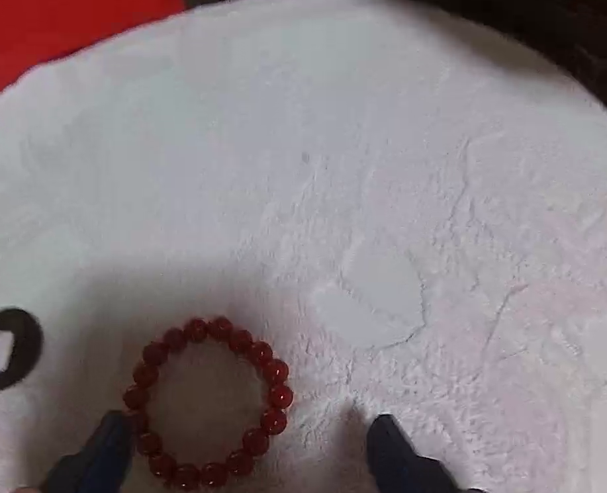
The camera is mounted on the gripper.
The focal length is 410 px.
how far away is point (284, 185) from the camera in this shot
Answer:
19.8 cm
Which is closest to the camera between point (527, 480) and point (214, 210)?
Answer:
point (527, 480)
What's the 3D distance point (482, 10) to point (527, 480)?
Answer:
79.2 cm
